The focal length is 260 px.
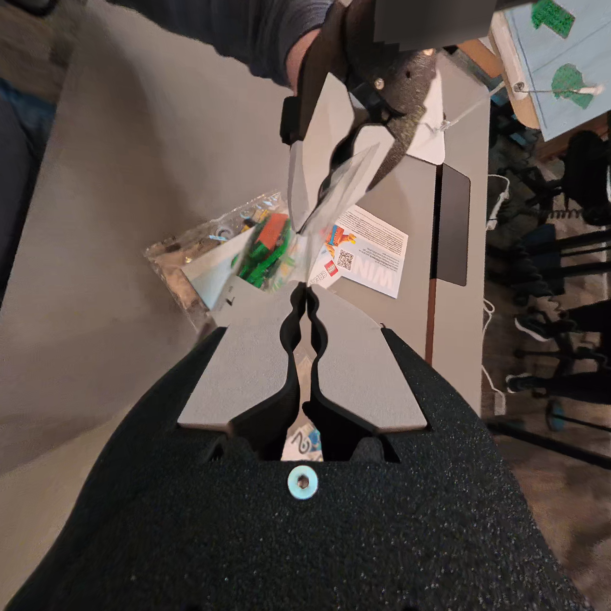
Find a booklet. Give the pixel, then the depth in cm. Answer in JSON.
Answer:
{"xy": [212, 274], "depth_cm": 32.0}

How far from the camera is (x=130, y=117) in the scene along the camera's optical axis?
30.0 centimetres

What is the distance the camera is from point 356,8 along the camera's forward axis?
0.473 feet

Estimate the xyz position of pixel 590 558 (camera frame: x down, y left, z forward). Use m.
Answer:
(2.163, -2.438, 2.193)

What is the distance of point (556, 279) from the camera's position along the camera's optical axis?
168.9cm

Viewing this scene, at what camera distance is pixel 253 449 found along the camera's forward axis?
7.1 cm

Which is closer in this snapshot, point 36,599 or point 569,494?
point 36,599

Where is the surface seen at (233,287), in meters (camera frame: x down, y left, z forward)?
(-0.023, 0.093, 0.328)

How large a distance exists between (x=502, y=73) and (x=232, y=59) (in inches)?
15.74

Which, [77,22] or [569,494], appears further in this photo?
[569,494]

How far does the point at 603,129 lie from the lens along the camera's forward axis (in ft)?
6.324

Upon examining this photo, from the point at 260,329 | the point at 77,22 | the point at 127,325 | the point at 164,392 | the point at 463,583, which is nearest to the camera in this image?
the point at 463,583

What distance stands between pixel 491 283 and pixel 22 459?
7.532 ft

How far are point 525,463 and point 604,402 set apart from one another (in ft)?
2.478

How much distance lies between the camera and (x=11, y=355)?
244 millimetres

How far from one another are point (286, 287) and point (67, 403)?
0.954 feet

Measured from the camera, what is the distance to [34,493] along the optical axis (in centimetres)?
24.4

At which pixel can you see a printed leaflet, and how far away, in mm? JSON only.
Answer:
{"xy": [367, 254], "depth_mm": 441}

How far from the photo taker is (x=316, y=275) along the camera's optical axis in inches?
15.55
